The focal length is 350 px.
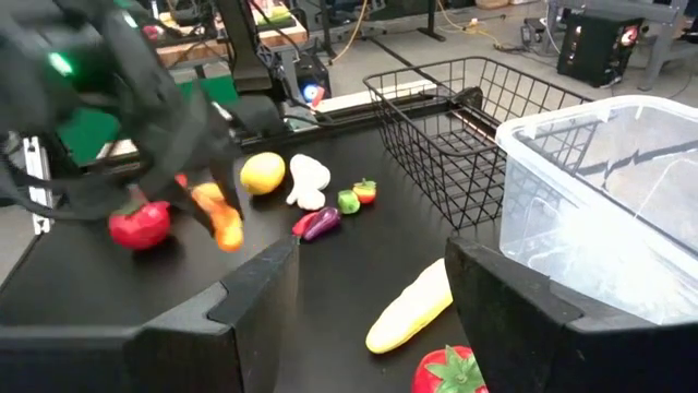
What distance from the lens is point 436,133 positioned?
25.53 inches

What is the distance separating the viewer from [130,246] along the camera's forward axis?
0.44 metres

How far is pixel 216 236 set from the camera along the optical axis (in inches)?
13.50

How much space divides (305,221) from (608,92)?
310.0cm

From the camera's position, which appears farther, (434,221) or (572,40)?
(572,40)

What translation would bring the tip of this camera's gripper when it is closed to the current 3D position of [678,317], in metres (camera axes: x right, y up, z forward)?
(0.190, -0.056, 0.104)

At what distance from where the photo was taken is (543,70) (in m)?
3.07

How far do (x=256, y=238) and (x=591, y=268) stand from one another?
36.2 cm

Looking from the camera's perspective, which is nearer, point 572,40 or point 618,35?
point 618,35

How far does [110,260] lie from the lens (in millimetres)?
456

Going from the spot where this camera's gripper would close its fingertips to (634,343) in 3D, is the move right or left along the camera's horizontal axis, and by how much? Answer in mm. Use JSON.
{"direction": "right", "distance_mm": 27}

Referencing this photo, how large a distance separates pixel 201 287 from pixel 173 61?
136.7 cm

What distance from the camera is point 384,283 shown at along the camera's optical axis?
38.7 cm

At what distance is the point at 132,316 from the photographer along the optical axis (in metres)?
0.38

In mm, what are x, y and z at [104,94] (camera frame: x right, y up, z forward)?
(-171, 70, 247)

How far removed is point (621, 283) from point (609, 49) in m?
3.16

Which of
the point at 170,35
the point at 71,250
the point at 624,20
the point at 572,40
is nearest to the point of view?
the point at 71,250

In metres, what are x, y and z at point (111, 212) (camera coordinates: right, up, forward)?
(-0.187, -0.014, 0.280)

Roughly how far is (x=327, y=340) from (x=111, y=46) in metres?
0.30

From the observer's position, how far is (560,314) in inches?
2.41

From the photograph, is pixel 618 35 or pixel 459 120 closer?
pixel 459 120

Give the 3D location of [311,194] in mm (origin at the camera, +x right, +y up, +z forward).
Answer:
(-50, -1, 497)

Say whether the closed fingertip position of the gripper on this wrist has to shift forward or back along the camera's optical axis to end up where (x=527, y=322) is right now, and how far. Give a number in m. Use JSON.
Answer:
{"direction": "back", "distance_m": 0.042}

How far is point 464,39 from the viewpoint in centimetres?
399.4

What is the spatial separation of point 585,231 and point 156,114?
34.2cm

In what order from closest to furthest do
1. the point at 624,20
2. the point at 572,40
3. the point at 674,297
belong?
1. the point at 674,297
2. the point at 624,20
3. the point at 572,40

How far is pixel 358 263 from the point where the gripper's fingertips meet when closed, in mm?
310
